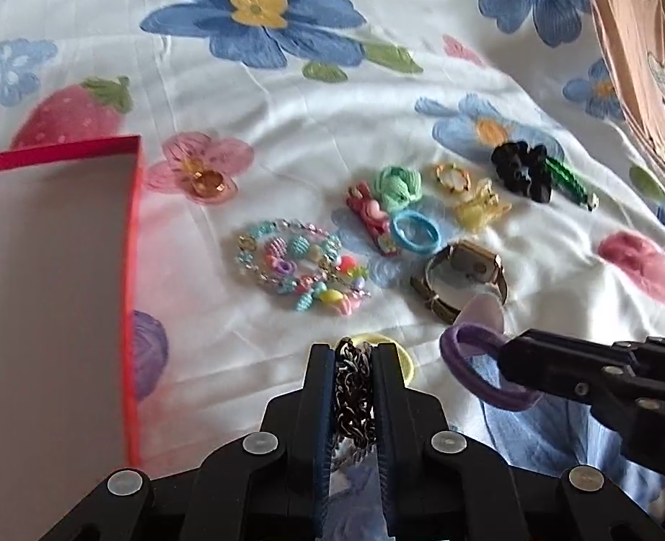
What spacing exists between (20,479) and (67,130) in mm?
270

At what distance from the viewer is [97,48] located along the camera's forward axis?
36.6 centimetres

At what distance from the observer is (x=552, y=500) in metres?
0.066

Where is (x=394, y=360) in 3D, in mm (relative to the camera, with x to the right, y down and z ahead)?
(16, 23, 114)

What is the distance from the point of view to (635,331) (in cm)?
29.0

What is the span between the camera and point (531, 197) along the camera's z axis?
1.197 ft

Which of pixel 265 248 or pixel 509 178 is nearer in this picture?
pixel 265 248

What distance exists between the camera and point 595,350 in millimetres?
156

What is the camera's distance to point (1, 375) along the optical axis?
0.181 metres

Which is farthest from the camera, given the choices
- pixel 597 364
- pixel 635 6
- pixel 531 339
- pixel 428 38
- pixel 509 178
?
pixel 635 6

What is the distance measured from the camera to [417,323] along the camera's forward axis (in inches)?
10.22

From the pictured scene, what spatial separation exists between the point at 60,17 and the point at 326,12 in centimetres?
33.8

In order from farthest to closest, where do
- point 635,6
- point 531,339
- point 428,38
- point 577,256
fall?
point 635,6 → point 428,38 → point 577,256 → point 531,339

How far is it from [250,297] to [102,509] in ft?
0.616

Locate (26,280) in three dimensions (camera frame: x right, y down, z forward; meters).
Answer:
(-0.182, 0.009, 0.219)

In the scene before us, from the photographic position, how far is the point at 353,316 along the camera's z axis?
0.253 meters

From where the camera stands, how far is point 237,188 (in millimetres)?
304

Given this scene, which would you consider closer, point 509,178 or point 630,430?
point 630,430

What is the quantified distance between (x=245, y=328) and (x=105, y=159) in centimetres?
16.4

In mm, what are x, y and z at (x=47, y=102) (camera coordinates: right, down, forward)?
(-262, -147, 324)

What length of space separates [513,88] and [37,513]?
72.0 cm

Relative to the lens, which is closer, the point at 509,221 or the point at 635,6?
the point at 509,221

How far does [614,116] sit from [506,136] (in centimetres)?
35.9
